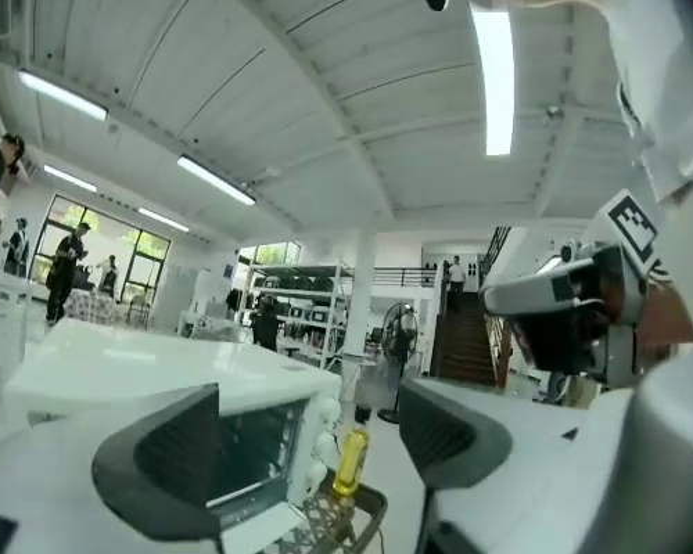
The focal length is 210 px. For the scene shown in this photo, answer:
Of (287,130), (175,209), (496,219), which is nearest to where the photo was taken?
(287,130)

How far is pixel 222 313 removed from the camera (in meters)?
3.15

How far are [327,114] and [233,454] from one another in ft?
7.21

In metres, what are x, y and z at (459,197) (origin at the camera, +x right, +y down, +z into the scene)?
(1.611, -1.108, 2.768)

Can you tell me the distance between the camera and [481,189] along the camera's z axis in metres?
2.50

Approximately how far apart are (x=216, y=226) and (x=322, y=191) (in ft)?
9.43

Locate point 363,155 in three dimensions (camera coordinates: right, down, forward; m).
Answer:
(0.223, -1.327, 2.145)

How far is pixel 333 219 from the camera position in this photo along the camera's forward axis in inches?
150.73

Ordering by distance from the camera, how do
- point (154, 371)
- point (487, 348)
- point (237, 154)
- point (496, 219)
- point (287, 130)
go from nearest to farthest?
point (154, 371), point (287, 130), point (237, 154), point (496, 219), point (487, 348)

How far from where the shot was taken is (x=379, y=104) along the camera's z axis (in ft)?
5.32

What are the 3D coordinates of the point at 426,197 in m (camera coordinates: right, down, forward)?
(1.165, -1.136, 2.905)

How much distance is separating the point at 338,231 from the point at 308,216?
2.256ft

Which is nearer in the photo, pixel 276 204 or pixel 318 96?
pixel 318 96

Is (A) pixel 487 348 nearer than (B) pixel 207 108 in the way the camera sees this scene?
No

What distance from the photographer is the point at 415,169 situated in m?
2.40

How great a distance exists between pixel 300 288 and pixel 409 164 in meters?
2.31

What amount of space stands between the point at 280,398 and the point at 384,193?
2912 mm

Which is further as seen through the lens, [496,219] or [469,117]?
[496,219]

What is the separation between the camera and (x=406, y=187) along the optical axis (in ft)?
9.09

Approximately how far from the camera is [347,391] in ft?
9.36

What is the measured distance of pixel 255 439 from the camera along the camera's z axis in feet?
1.01

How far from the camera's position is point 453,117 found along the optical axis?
1537 mm

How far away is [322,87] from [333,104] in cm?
18.2
